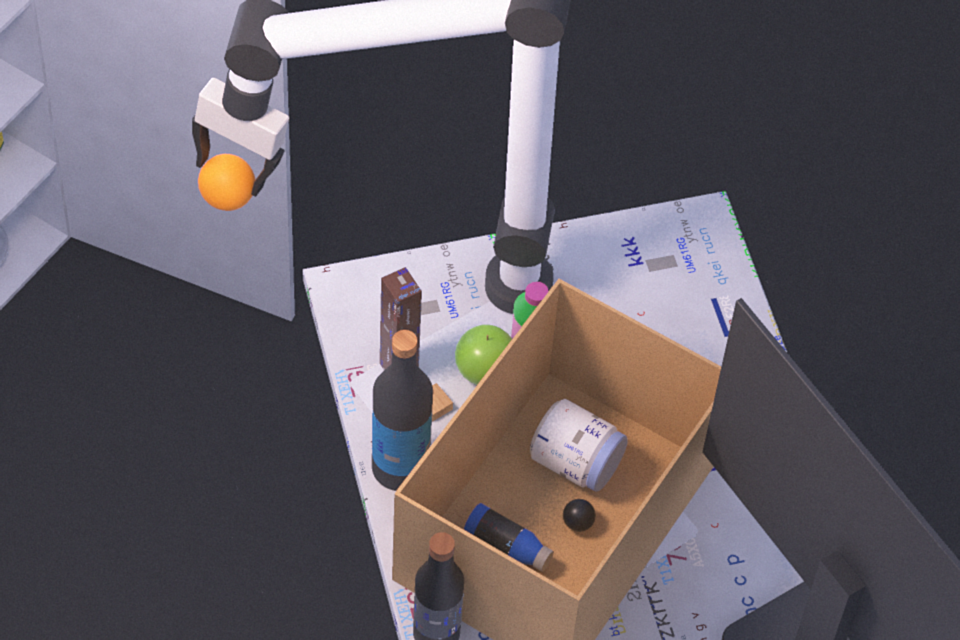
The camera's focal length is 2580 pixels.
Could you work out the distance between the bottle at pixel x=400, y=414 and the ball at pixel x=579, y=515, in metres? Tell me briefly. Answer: Roughly 0.28m in a straight line.
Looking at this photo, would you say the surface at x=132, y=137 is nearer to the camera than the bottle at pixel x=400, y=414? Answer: No.
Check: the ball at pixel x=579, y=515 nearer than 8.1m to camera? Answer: Yes.
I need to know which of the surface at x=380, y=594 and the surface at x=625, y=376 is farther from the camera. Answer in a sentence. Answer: I think the surface at x=380, y=594.
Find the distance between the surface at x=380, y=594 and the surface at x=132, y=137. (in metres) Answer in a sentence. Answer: I get 0.87m.
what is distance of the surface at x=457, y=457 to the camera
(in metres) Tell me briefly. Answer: Around 3.26m.
